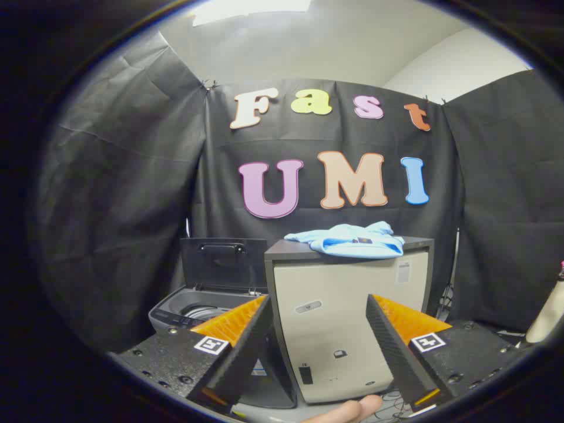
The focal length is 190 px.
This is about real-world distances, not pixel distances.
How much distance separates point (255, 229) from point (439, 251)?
1012mm

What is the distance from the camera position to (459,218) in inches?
31.94

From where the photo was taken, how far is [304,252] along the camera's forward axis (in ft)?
1.13

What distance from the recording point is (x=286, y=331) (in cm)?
32.0

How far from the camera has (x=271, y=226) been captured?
0.89m

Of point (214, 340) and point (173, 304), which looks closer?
point (214, 340)

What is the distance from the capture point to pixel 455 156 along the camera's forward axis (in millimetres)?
813

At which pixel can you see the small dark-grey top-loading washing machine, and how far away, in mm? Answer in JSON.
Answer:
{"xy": [201, 314], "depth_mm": 532}

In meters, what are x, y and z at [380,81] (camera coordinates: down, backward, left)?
(-1.755, -1.501, -0.997)

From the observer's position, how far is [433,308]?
78.8 centimetres

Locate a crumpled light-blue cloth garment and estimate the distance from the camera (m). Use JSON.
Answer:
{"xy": [351, 241], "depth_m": 0.353}

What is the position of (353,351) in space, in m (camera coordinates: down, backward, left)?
(0.378, -0.310, -0.143)

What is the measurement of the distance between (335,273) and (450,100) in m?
1.65

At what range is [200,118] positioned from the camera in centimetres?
87.4

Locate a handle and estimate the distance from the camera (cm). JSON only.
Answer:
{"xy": [222, 248], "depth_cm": 64.4}

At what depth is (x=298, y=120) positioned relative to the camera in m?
0.90

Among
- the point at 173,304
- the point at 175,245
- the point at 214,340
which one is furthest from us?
the point at 175,245

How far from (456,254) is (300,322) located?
1.18 m

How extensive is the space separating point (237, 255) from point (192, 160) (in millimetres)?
578

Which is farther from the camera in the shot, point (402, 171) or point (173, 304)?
point (402, 171)
